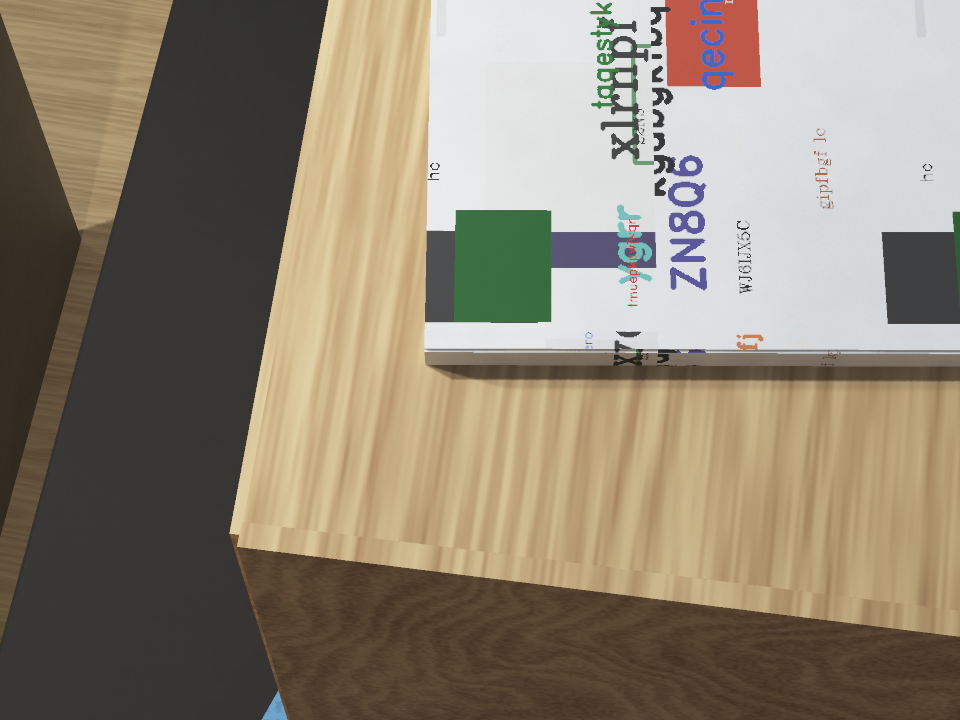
Query: What distance is pixel <876, 546> from the camera at?
Result: 32.8 inches
Query: Which would the camera see as farther away: pixel <110, 411> or pixel <461, 446>?
Result: Pixel <110, 411>
Query: Not the pixel distance, the real one: how far is pixel <299, 125> from pixel <577, 420>?
Result: 20.8 inches
Query: Say how far pixel <824, 165> is from pixel <87, 425>.
Result: 20.6 inches
Query: Depth estimate for pixel <577, 420>, please.
Result: 33.6 inches
Query: Figure out whether pixel <824, 165> or pixel <299, 125> is nearer the camera.
Result: Pixel <824, 165>
